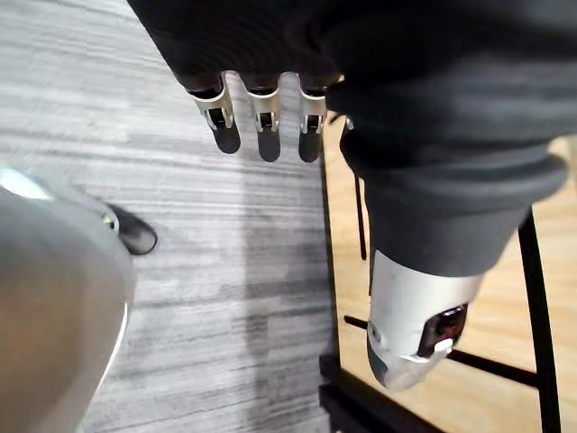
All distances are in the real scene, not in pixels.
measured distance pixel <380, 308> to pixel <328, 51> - 7.4 centimeters
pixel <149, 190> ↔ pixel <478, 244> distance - 63.9 centimeters
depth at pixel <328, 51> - 5.9 centimeters
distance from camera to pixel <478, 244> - 6.5 centimeters
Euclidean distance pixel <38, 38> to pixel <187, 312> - 64.7 centimeters
